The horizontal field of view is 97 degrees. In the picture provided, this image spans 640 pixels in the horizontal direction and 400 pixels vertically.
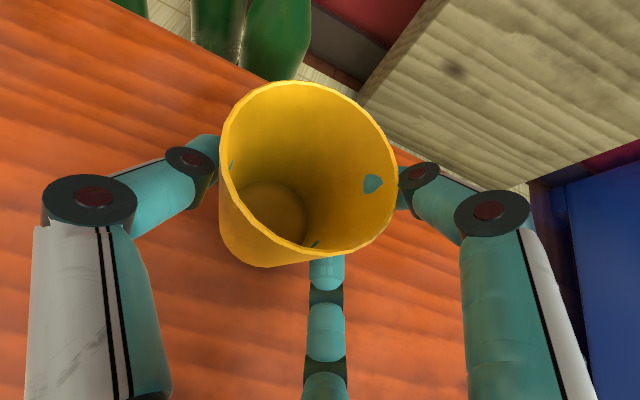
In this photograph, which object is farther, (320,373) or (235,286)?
(235,286)

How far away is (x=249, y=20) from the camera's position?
0.848 feet

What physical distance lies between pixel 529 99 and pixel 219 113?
373 mm

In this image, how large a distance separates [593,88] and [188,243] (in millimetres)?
450

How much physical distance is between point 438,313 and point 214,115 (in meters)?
0.236

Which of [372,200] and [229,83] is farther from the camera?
[229,83]

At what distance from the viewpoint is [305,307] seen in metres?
0.193

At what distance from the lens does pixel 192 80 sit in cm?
21.8

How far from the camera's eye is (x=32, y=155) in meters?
0.164

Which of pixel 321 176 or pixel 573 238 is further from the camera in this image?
pixel 573 238

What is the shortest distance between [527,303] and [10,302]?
21.4cm

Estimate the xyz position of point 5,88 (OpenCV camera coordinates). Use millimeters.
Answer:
(-188, -67, 170)

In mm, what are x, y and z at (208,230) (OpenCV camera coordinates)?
(-73, 20, 186)

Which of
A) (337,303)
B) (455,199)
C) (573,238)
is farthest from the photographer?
(573,238)

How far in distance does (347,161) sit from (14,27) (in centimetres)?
23.4

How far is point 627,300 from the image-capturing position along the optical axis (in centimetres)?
43.8

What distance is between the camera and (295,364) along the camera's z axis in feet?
0.587

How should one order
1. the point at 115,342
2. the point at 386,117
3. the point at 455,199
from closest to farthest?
the point at 115,342 < the point at 455,199 < the point at 386,117

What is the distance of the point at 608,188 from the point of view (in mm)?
519

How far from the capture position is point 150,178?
0.083m

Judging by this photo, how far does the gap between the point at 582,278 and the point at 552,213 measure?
5.76 inches

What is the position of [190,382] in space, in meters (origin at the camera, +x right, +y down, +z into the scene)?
(-0.071, 0.101, 0.156)

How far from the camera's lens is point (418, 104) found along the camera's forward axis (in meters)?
0.407
